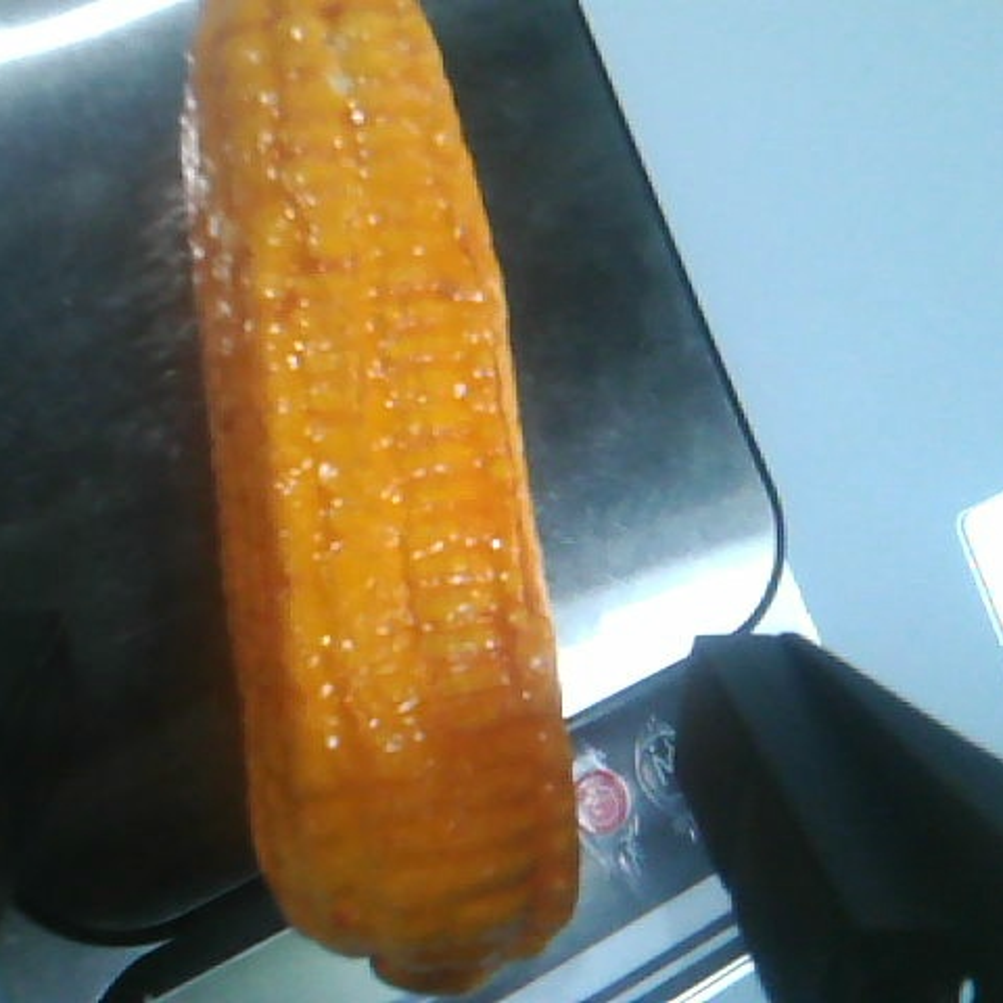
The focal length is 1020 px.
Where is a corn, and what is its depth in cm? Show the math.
Position in the image: (389, 615)
Endpoints: (220, 508), (526, 474)
Size in pixels = sqrt((526 - 220)^2 + (508 - 474)^2) = 308 px
Physical size: about 3.7 cm
Depth = focal length * physical size / size in pixels = 1020 * 3.7 / 308 = 12.3 cm
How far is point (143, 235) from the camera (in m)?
0.154
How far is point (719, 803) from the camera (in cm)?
9.8
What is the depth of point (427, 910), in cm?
11.1
